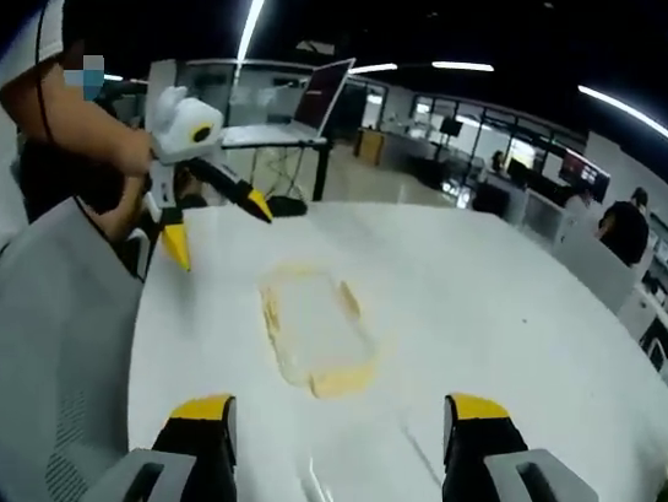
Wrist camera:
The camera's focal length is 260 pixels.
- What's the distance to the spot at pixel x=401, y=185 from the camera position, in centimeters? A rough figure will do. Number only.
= 384
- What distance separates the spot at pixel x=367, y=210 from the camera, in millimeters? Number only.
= 669
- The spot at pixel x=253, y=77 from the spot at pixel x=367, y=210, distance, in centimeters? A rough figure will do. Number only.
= 517
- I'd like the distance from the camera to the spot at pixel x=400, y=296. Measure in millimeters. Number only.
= 377
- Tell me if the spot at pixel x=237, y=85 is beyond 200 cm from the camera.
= yes
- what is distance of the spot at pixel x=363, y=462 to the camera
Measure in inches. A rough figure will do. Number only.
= 7
